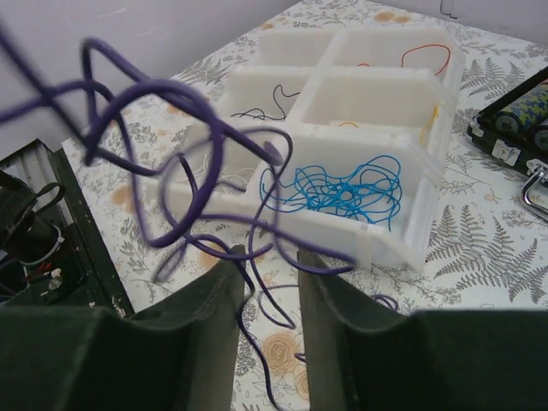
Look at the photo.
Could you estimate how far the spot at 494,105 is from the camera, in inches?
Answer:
16.3 in
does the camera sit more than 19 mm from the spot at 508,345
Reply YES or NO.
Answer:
YES
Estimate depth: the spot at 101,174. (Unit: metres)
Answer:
0.577 m
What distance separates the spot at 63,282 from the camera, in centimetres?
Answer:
44.5 cm
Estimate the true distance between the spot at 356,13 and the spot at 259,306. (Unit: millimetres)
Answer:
653 mm
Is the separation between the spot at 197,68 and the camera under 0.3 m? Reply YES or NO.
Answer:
NO
